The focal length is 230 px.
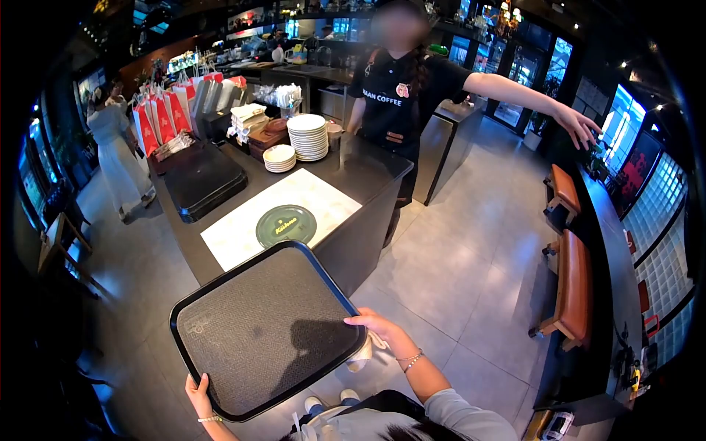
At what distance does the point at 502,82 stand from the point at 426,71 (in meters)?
0.301

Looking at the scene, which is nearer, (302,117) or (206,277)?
(206,277)

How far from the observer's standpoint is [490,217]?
87.48 inches

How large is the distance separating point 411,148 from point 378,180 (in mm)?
241

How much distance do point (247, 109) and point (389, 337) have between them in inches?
39.01

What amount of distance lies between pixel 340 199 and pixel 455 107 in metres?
2.059

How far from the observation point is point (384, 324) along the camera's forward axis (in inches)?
16.59

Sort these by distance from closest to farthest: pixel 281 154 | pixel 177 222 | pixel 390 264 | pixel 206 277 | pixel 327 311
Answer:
1. pixel 327 311
2. pixel 206 277
3. pixel 177 222
4. pixel 281 154
5. pixel 390 264

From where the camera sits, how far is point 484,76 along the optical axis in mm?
476

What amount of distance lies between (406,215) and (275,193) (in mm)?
1540

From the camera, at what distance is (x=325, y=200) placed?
725 mm

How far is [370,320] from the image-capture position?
0.424 m

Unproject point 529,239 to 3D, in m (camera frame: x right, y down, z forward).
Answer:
(1.975, 0.146, 2.058)

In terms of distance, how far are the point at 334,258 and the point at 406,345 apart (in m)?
0.445

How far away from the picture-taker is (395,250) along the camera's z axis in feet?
5.915

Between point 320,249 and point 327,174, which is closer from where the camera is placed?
point 320,249

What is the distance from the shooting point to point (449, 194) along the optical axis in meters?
2.348

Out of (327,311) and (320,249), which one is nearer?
(327,311)

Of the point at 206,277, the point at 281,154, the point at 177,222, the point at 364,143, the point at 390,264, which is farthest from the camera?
the point at 390,264

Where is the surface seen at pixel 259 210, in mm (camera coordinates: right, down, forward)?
(-314, -51, 670)

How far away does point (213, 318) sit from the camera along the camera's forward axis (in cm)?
38.4

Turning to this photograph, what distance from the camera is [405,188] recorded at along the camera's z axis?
1130 millimetres

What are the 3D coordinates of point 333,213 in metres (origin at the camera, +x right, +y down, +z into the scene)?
(-0.076, -0.039, 0.690)
